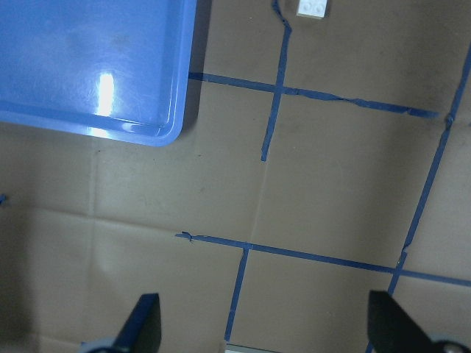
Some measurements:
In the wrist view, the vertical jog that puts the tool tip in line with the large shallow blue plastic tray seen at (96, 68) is 17.0 cm up.
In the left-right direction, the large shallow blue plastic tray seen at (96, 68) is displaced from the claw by 20.4 cm left.
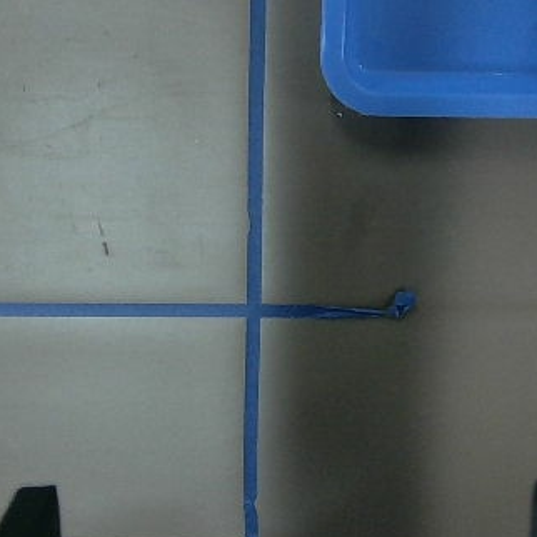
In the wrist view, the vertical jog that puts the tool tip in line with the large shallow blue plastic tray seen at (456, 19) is 14.2 cm up.
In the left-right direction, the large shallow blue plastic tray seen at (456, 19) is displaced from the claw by 12.1 cm right.
